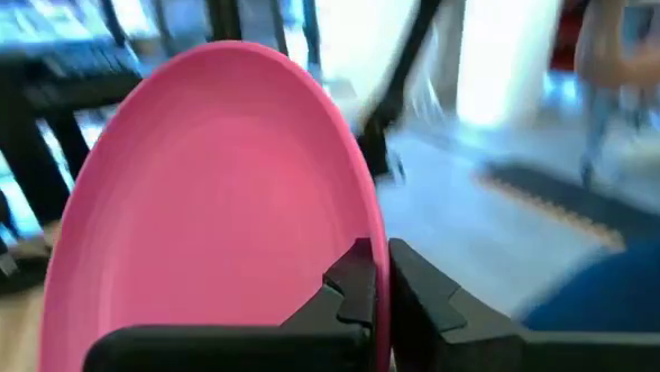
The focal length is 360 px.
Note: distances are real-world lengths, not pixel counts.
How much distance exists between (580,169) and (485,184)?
633mm

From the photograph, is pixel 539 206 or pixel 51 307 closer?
pixel 51 307

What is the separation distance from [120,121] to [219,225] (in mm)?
70

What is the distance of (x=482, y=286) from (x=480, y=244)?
268 mm

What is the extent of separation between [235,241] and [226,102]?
0.191 ft

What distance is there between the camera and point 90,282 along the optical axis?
175 mm

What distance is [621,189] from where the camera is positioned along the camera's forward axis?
189.2cm

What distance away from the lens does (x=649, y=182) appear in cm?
194.5

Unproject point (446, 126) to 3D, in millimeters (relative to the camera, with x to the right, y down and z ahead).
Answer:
(970, -496, 3031)

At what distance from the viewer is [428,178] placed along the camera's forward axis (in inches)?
85.45

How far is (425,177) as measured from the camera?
218.8 cm

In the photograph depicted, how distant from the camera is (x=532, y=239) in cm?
155.7

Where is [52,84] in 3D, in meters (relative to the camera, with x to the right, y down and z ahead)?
(-0.550, -0.200, 0.722)

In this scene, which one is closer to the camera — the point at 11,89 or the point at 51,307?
the point at 51,307

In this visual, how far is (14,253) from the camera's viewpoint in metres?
0.509

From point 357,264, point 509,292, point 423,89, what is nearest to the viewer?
point 357,264

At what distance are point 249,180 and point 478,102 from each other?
3.130m

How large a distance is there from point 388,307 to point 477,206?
190.6 centimetres

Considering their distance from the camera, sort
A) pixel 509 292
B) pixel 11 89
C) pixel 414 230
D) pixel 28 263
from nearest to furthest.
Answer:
pixel 28 263 → pixel 11 89 → pixel 509 292 → pixel 414 230

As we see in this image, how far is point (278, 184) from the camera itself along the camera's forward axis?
14.5cm

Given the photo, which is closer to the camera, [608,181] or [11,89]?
[11,89]

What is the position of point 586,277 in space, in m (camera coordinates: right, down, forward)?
(0.448, 0.159, 0.620)

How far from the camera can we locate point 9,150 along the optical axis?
69.8cm
